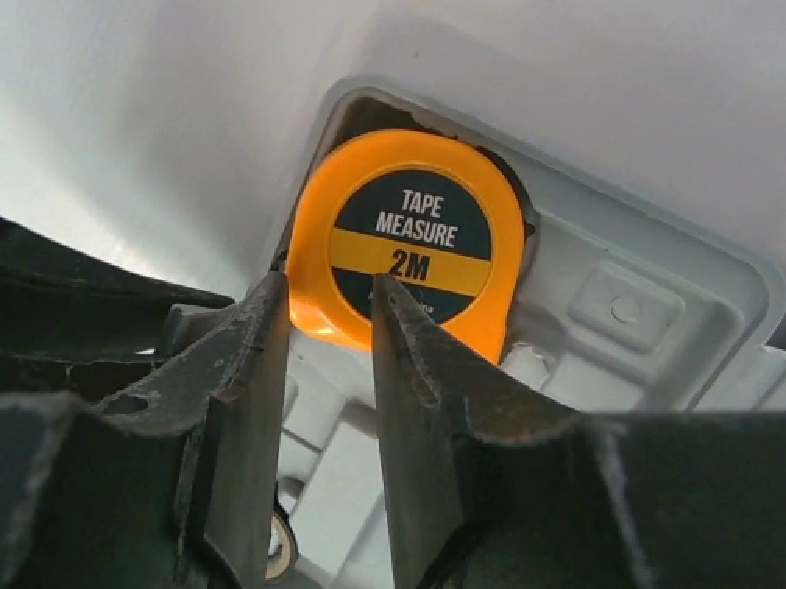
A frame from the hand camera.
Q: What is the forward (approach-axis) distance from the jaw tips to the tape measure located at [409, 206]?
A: 0.016 m.
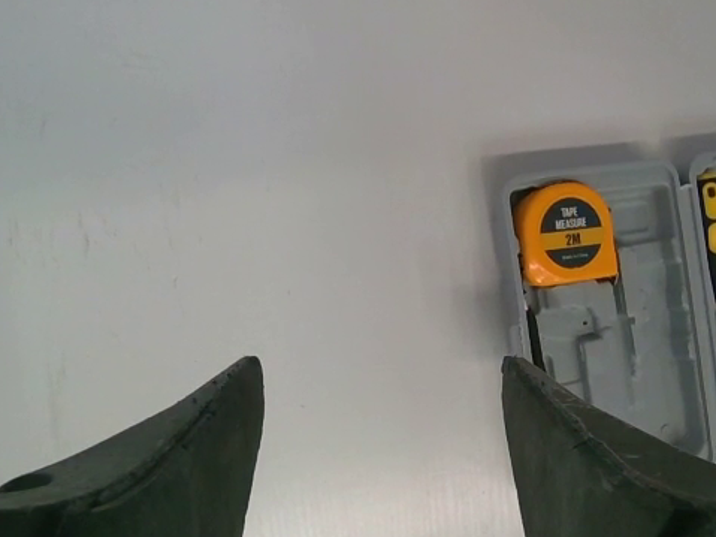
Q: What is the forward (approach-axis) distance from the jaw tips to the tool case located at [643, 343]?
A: 0.128 m.
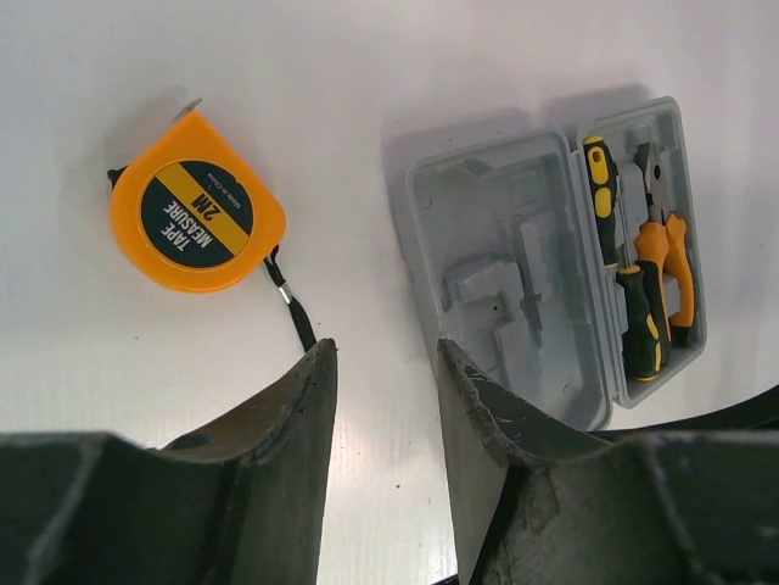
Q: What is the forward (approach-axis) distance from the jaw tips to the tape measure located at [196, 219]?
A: 0.056 m.
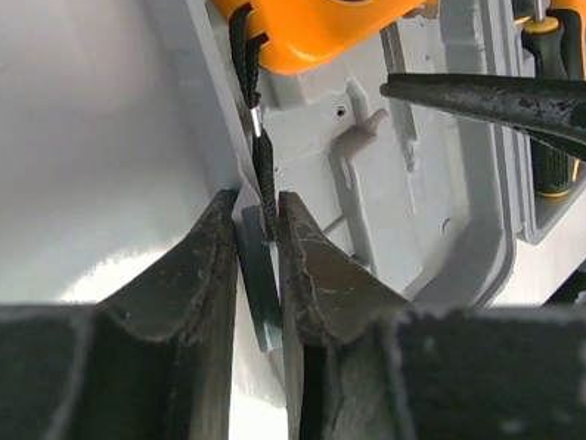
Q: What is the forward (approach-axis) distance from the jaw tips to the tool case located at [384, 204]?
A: 0.016 m.
